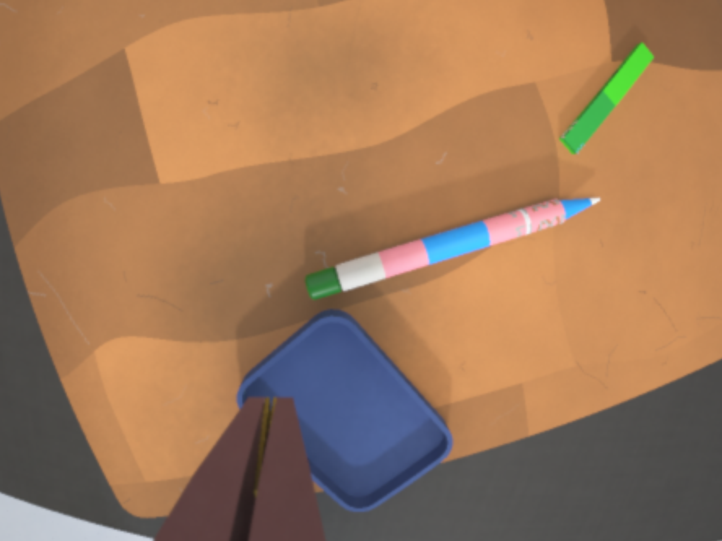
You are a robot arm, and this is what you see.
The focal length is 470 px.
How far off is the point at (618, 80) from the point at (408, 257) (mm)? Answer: Approximately 113 mm
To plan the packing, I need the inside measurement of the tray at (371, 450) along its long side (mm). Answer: Approximately 73 mm
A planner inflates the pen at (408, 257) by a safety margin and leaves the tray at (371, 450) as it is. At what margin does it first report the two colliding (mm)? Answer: Approximately 6 mm
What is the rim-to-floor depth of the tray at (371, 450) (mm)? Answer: Approximately 8 mm
